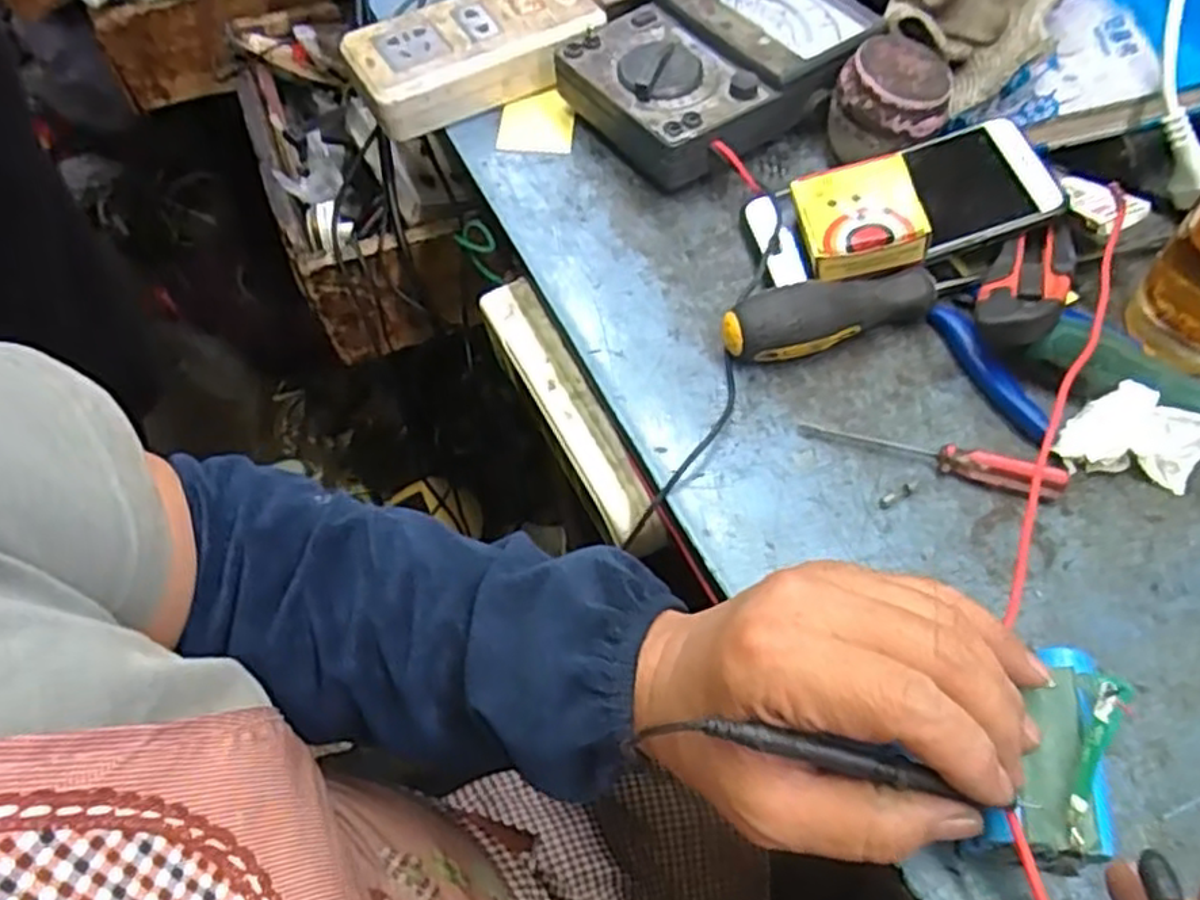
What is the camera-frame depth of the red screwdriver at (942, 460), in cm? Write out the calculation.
Edges: (800, 433), (1069, 483)
Real size across the view ≈ 12.6 cm
Size in the image = √((1069 − 800)² + (483 − 433)²) = 274 px
Focal length ≈ 840 px
Distance = focal length × real size ÷ size in the image = 840 × 12.6 ÷ 274 = 38.6 cm
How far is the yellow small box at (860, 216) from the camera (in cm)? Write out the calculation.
Edges: (801, 236), (922, 204)
Real size across the view ≈ 6.3 cm
Size in the image = √((922 − 801)² + (236 − 204)²) = 125 px
Distance = focal length × real size ÷ size in the image = 840 × 6.3 ÷ 125 = 42.3 cm
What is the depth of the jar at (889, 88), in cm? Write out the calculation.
Edges: (889, 31), (889, 152)
Real size across the view ≈ 6.8 cm
Size in the image = 152 − 31 = 121 px
Distance = focal length × real size ÷ size in the image = 840 × 6.8 ÷ 121 = 47.2 cm
